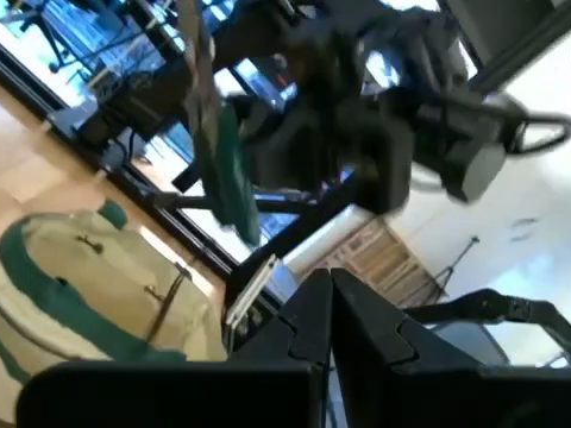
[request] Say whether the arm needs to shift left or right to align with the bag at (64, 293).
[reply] left
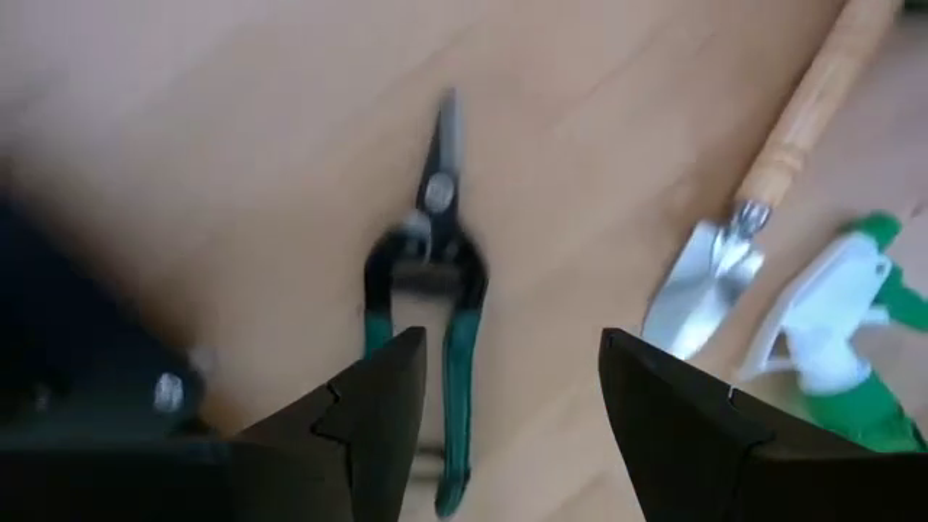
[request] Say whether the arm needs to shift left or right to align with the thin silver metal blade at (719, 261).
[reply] right
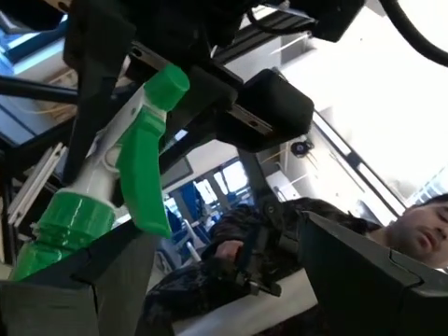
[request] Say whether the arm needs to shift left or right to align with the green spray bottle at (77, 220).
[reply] left
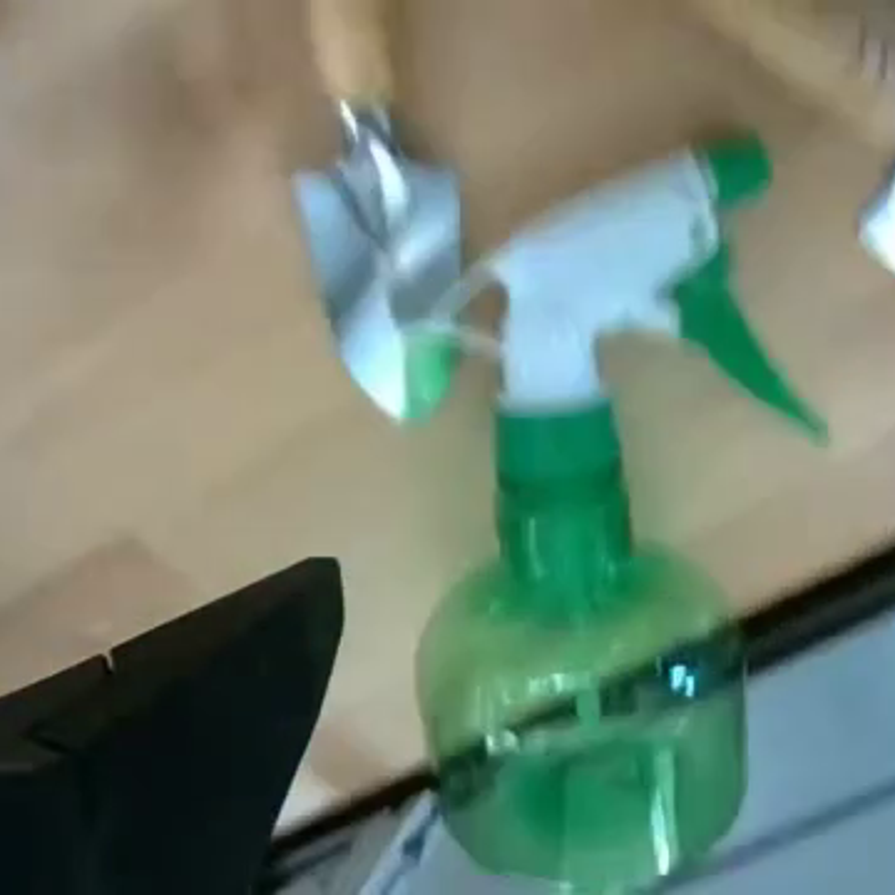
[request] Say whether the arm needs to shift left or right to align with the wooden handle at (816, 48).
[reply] right
